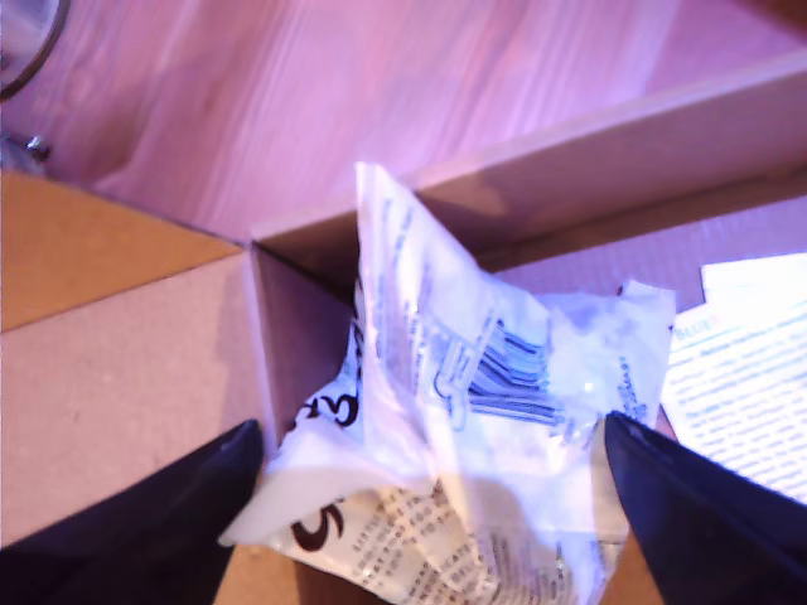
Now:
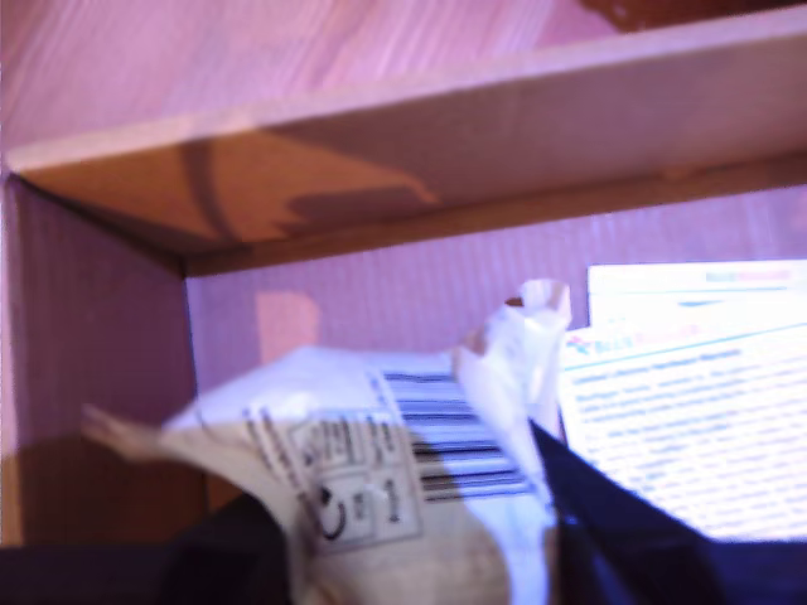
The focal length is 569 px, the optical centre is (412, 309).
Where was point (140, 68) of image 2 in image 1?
[322, 129]
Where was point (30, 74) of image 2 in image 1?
[241, 145]
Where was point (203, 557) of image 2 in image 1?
on the gripper
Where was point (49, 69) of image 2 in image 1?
[254, 140]
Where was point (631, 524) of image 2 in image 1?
on the gripper
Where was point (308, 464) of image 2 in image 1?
moved
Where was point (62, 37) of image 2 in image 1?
[261, 113]
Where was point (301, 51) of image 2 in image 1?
[446, 94]
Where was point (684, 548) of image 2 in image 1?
on the gripper
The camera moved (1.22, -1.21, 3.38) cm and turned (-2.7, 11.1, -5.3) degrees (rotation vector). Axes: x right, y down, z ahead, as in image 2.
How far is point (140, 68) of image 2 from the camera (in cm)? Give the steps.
Match in image 1: (322, 129)
Lens distortion: small
With the camera's turn undone = (322, 129) rotated by (2.7, -11.1, 5.3) degrees = (221, 76)
Disparity in x = 221 − 140 = 81 px
Pixels from centre = 221 − 412 = -191 px
Depth = (focal length × move right − pixels from centre × move ahead) / disparity = (569 × 1.22 − (-191) × 3.38) / 81 = (694.18 − (-645.58)) / 81 = 1339.76 / 81 = 16.5 cm
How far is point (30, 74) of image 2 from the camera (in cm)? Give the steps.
Match in image 1: (241, 145)
Lens distortion: small
With the camera's turn undone = (241, 145) rotated by (2.7, -11.1, 5.3) degrees = (127, 79)
Disparity in x = 127 − 30 = 97 px
Pixels from centre = 127 − 412 = -285 px
Depth = (focal length × move right − pixels from centre × move ahead) / disparity = (569 × 1.22 − (-285) × 3.38) / 97 = (694.18 − (-963.3)) / 97 = 1657.48 / 97 = 17.1 cm
